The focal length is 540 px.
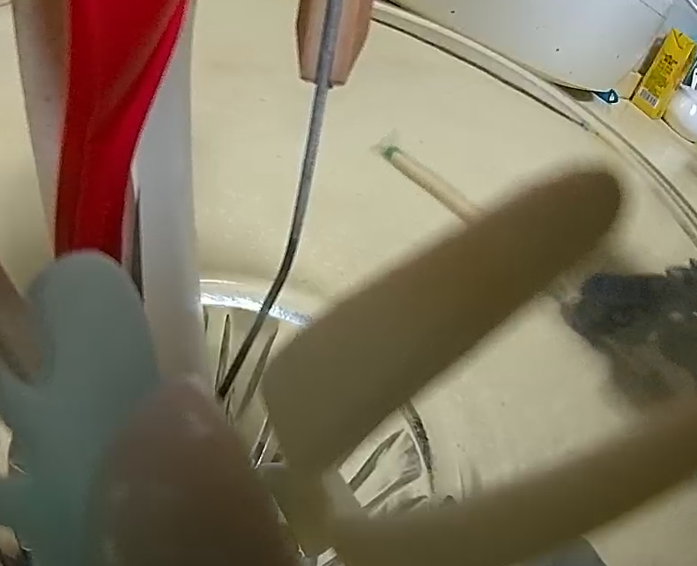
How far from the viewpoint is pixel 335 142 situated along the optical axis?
0.26m

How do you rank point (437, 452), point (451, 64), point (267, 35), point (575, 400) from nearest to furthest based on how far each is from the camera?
point (437, 452)
point (575, 400)
point (267, 35)
point (451, 64)

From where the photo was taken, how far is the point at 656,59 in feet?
1.94

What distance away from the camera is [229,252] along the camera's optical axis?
0.602 feet

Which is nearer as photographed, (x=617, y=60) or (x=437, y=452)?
(x=437, y=452)

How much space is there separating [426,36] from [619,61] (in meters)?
0.19

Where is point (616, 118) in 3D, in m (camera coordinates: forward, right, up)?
(0.538, 0.305, 0.190)

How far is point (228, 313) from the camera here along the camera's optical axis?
16.4cm

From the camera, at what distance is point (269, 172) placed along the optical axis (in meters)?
0.23

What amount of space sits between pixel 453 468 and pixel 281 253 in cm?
9.4

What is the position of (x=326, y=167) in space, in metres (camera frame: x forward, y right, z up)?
(0.242, -0.009, 0.052)

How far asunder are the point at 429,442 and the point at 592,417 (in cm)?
7.5

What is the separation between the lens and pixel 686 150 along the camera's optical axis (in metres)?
0.61

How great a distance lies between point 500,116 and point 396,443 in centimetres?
30.1

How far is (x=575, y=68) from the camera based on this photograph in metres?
0.43

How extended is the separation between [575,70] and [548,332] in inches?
13.31

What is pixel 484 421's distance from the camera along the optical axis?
164 mm

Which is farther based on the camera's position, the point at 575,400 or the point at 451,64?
the point at 451,64

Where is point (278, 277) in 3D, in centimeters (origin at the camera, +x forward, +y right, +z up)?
(18.1, -2.4, 0.2)

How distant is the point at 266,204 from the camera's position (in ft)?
0.68

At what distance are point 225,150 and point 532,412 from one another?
163 mm

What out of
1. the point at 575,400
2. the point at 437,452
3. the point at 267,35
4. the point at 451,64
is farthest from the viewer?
the point at 451,64

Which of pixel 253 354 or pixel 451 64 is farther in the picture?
pixel 451 64
